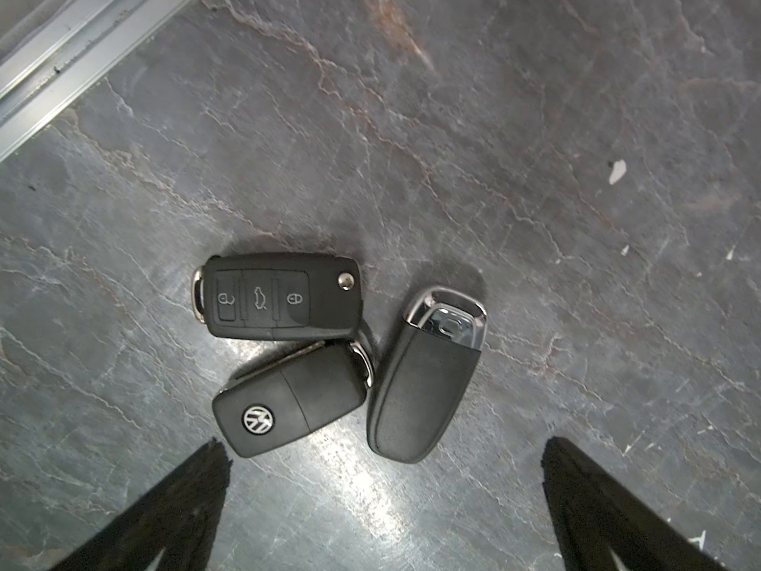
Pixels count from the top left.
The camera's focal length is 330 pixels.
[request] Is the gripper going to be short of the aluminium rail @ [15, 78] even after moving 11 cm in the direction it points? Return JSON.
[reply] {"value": false}
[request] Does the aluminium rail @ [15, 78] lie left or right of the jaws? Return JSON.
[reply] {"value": "left"}
